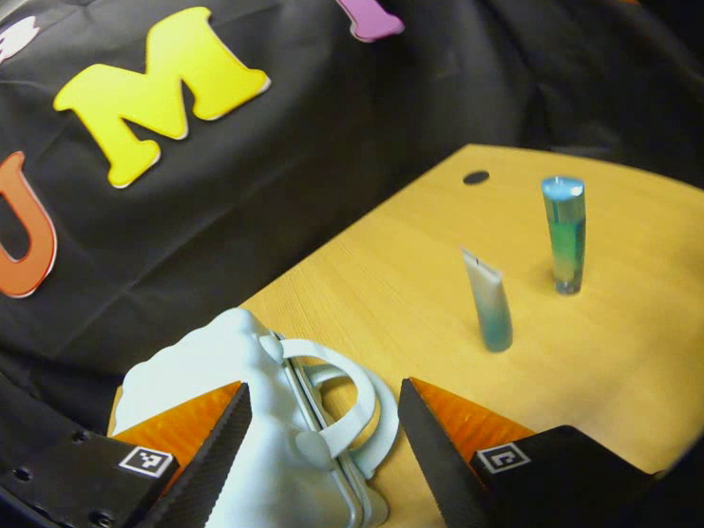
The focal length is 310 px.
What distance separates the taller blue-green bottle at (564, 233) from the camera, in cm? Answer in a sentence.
The taller blue-green bottle at (564, 233) sits 22.9cm from the camera.

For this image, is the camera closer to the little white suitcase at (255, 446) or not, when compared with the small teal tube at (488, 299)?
Yes.

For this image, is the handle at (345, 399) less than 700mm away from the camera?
Yes.

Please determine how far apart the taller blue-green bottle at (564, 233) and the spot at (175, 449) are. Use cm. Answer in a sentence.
The 3D distance between the taller blue-green bottle at (564, 233) and the spot at (175, 449) comes to 31.6cm.

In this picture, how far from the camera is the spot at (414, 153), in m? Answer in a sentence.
The distance from the camera to the spot at (414, 153) is 0.623m.

